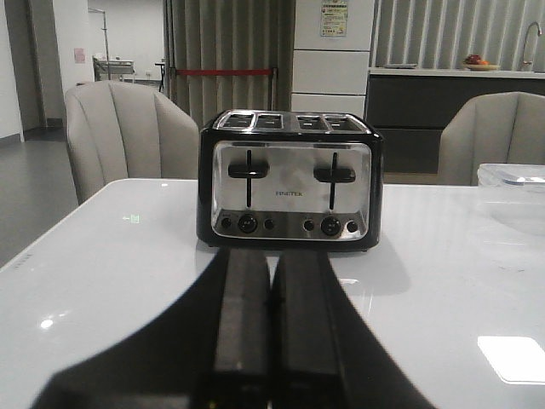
The 3D distance between the spot at (x=512, y=209) and the spot at (x=318, y=137) comes to 439 millimeters.
Looking through the camera, the spot at (x=318, y=137) is about 552 millimeters away.
Between the spot at (x=316, y=319) and the spot at (x=507, y=130), the one that comes first in depth is the spot at (x=316, y=319).
The depth of the spot at (x=512, y=209) is 761 millimeters.
